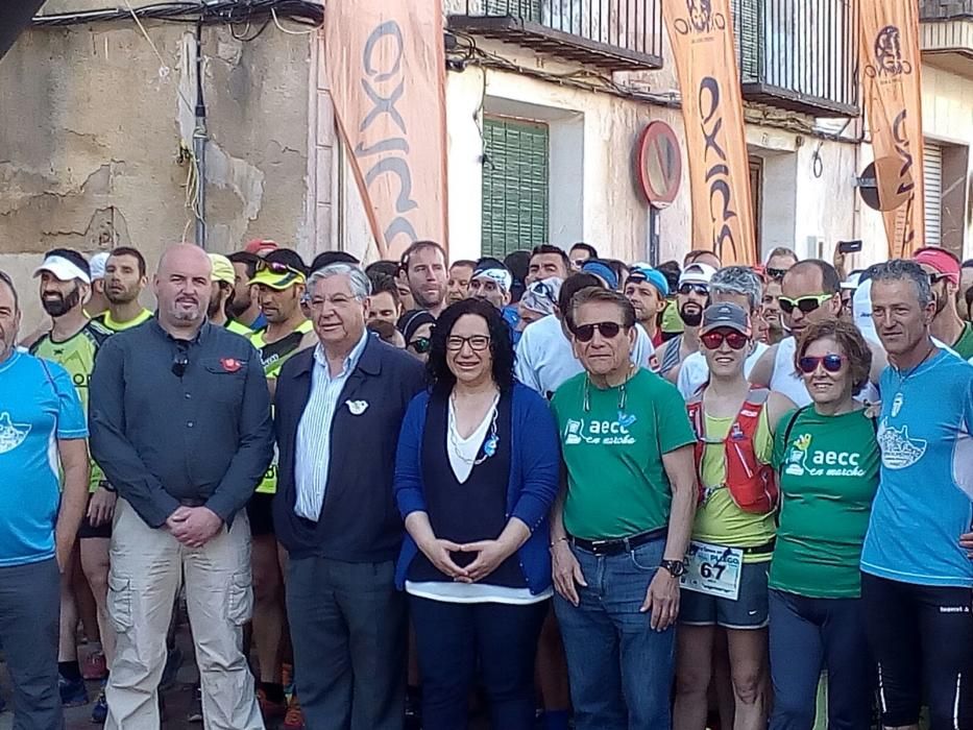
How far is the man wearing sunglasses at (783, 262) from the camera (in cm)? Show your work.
Edge pixels: (779, 246), (779, 282)
Real size ≈ 22.2 cm
Apparent size = 282 - 246 = 36 px
Focal length ≈ 1370 px
Distance = focal length · real size / apparent size = 1370 · 22.2 / 36 = 844.8 cm
